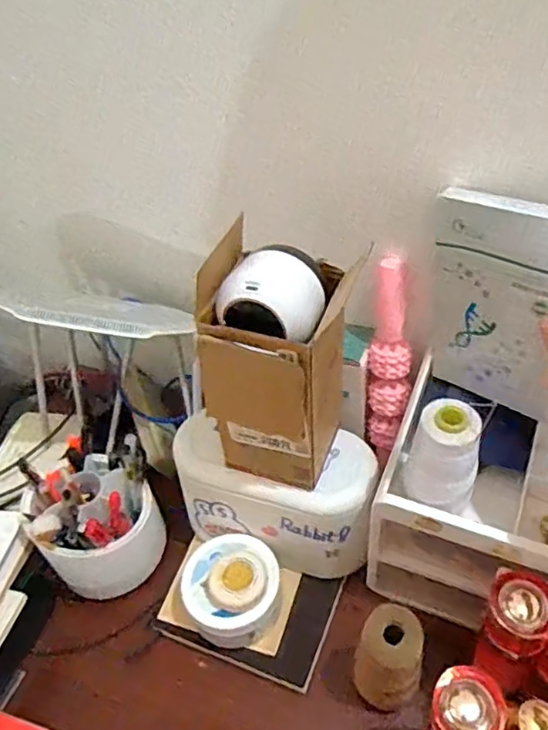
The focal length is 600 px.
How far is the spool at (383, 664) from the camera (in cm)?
52.1
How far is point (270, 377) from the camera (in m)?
0.459
